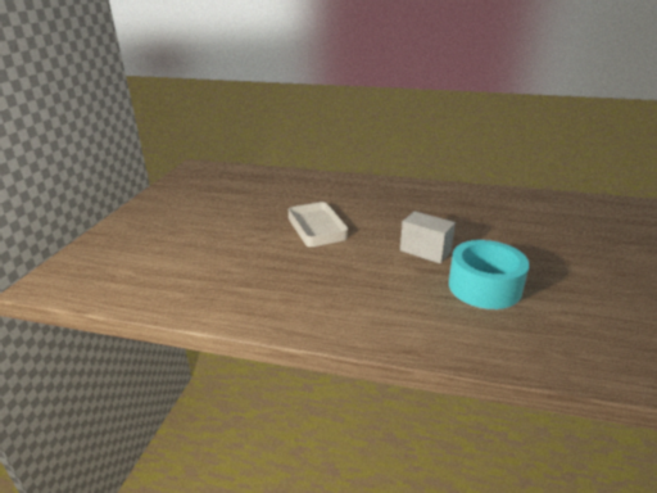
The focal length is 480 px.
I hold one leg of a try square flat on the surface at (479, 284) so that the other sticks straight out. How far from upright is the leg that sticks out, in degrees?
89
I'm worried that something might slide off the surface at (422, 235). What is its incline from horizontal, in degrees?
89
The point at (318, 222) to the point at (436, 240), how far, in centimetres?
22
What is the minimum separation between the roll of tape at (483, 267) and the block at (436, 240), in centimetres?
3
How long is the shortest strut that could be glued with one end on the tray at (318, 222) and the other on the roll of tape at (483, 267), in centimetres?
19
